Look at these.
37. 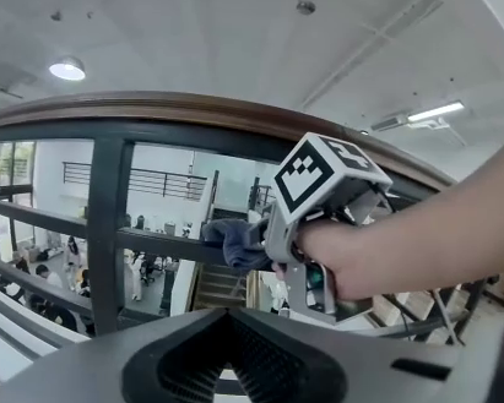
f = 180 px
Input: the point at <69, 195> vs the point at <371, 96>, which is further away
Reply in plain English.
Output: Between the point at <69, 195> and the point at <371, 96>, the more distant from the lens is the point at <69, 195>.
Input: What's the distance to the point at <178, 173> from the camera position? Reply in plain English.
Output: Relative to the camera, the point at <178, 173> sits at a depth of 6.41 m.
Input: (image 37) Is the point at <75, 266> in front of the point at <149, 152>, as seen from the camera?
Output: yes
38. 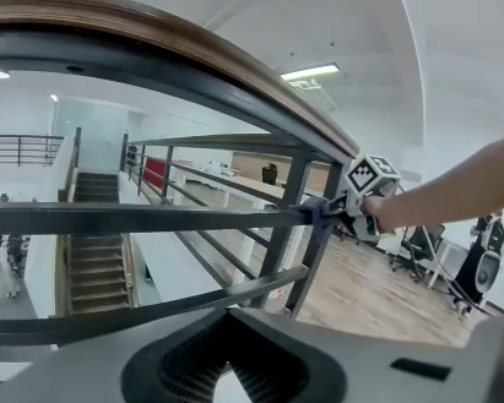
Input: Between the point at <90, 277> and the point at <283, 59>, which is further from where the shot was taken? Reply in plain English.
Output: Of the pair the point at <283, 59> and the point at <90, 277>, the one farther out is the point at <283, 59>.
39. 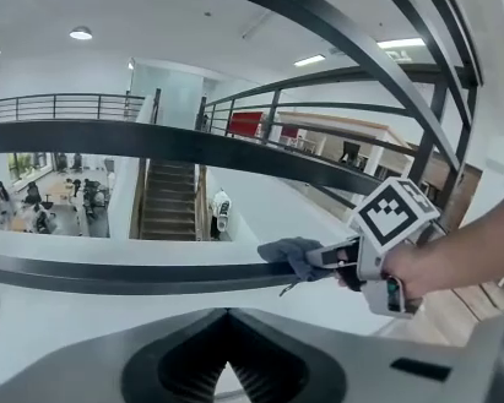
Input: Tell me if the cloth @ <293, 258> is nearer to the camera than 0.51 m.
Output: yes
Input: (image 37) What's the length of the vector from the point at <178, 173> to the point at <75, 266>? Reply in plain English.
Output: distance from the point at <178, 173> to the point at <75, 266> is roughly 4.56 m
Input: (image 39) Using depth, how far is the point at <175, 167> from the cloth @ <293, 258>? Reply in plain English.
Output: As the crow flies, the point at <175, 167> to the cloth @ <293, 258> is 4.99 m.
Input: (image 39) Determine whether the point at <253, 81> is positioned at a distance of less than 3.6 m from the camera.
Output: no
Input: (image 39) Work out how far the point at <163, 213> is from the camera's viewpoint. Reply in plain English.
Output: Looking through the camera, the point at <163, 213> is about 3.90 m away.
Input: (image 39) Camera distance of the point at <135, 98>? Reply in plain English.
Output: Relative to the camera, the point at <135, 98> sits at a depth of 4.53 m.
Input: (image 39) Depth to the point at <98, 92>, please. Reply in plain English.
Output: Along the camera's viewing axis, the point at <98, 92> is 4.14 m out.
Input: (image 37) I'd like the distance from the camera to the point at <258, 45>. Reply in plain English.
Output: The point at <258, 45> sits 3.14 m from the camera.
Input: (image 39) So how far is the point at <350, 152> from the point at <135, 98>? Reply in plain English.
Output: The direct distance between the point at <350, 152> and the point at <135, 98> works out to 6.06 m.
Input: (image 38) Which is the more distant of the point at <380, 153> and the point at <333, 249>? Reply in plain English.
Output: Between the point at <380, 153> and the point at <333, 249>, the object deeper in the scene is the point at <380, 153>.
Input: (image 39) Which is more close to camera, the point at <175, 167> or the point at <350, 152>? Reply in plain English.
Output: For the point at <175, 167> versus the point at <350, 152>, closer to the camera is the point at <350, 152>.
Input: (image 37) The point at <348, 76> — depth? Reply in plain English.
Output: The estimated depth of the point at <348, 76> from the camera is 3.30 m.
